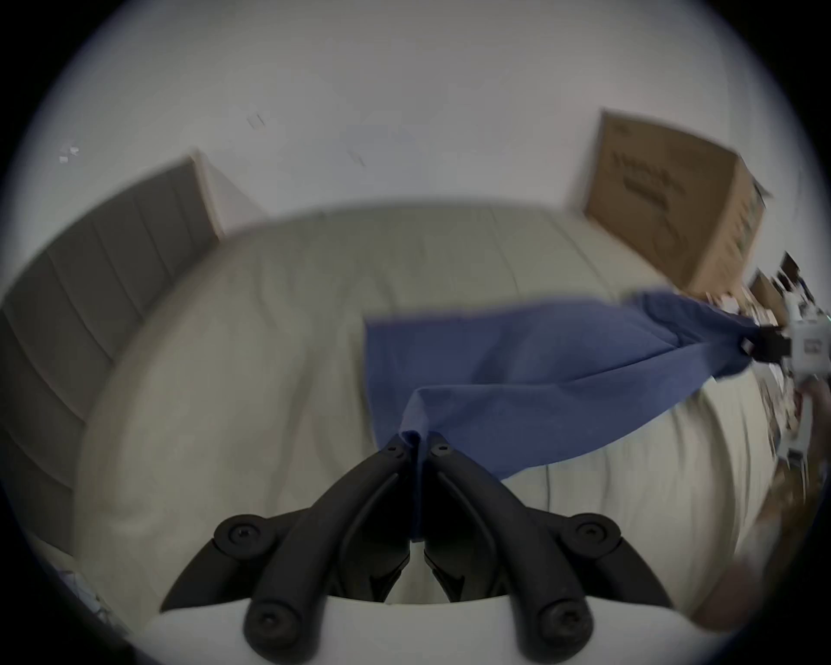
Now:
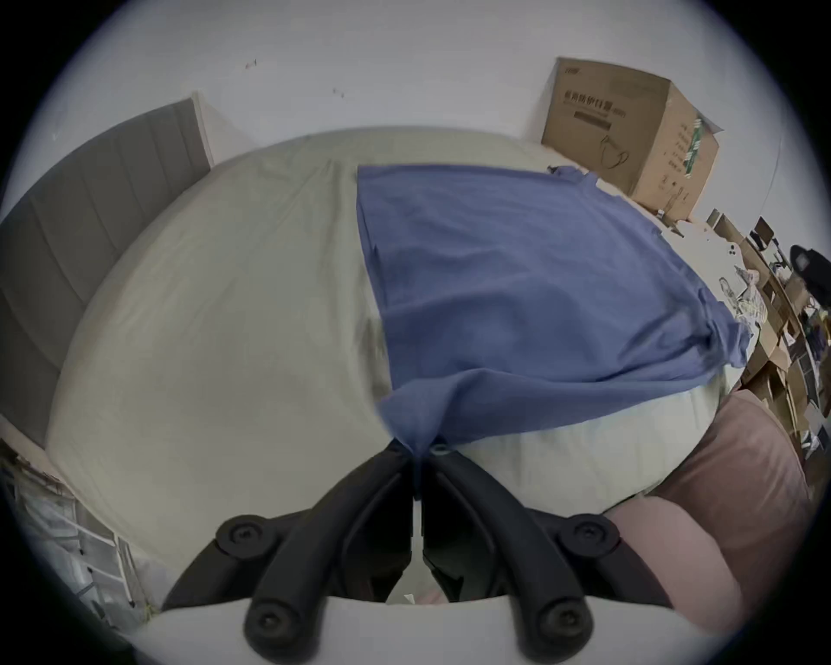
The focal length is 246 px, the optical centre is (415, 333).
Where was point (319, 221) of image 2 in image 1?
hidden
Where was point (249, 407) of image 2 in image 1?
out of view
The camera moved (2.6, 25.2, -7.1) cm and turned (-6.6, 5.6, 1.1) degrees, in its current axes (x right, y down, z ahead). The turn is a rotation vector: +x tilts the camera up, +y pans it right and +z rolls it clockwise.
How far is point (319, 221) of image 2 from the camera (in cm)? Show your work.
Match in image 1: hidden, so can't triangulate
Depth by eye ≈ 24.7 cm
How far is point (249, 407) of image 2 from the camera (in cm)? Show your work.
Match in image 1: out of view, so can't triangulate
Depth by eye ≈ 12.8 cm
